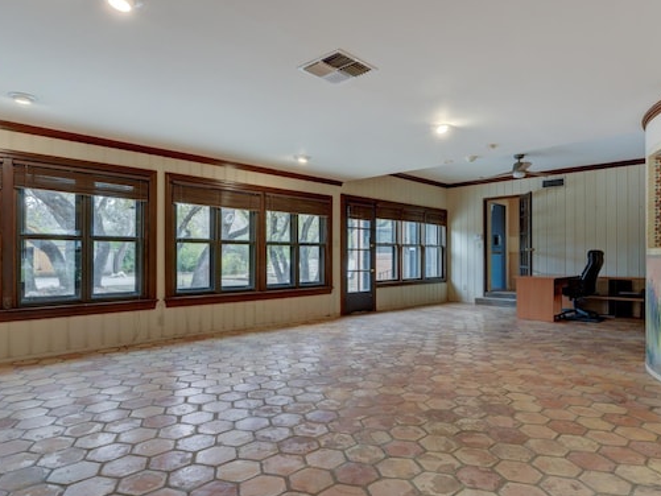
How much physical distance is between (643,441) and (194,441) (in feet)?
8.72

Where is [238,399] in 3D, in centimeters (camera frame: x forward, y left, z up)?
(326, 71, -117)

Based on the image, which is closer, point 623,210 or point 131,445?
point 131,445

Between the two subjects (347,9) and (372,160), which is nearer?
(347,9)

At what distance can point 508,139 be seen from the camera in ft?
16.8

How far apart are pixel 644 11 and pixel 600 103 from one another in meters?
1.61

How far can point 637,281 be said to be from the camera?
7235 millimetres

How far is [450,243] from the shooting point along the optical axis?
9.91 metres

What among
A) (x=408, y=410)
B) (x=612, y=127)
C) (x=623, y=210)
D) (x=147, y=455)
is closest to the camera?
(x=147, y=455)

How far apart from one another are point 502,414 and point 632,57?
2.67 metres

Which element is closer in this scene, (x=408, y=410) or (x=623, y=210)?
(x=408, y=410)

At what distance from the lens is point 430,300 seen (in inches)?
371

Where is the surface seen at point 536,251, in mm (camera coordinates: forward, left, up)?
(8635, -4251, -71)

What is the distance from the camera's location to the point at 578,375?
3.78 meters

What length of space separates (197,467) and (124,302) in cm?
354

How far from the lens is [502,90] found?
358 centimetres

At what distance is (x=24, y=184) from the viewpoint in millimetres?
4544

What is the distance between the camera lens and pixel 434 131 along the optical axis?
475 cm

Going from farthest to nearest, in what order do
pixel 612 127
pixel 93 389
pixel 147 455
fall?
pixel 612 127
pixel 93 389
pixel 147 455

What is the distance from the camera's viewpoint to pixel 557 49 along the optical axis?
2.86 meters

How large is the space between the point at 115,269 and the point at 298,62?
362cm

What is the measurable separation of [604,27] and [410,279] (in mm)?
6856

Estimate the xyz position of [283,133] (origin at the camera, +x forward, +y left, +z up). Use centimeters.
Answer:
(486, 54, 130)
